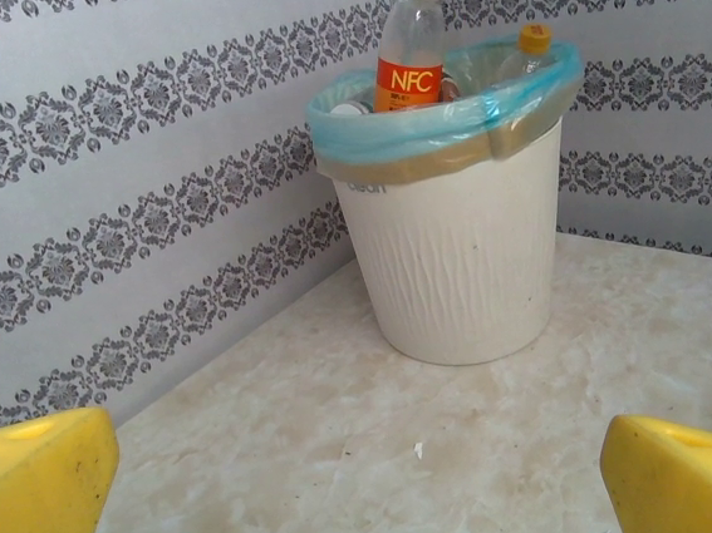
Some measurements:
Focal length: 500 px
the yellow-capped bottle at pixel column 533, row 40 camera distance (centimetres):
48.7
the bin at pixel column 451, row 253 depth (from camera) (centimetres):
49.0
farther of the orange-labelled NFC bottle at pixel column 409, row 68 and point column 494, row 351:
point column 494, row 351
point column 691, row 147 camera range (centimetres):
65.1
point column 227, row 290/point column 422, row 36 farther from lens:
point column 227, row 290
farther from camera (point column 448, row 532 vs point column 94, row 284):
point column 94, row 284
